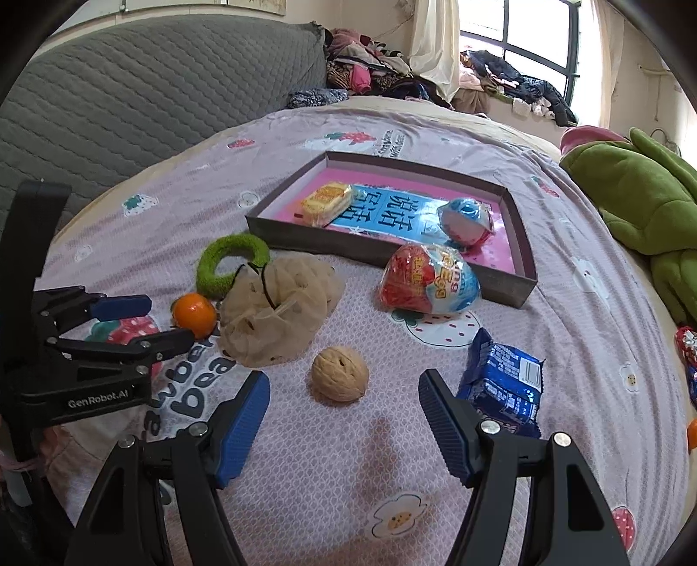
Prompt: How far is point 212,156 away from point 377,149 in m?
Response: 0.362

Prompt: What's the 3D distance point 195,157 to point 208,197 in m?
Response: 0.278

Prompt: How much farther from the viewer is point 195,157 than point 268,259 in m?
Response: 0.250

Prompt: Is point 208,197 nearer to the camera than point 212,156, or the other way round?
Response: point 208,197

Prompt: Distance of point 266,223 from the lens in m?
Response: 0.256

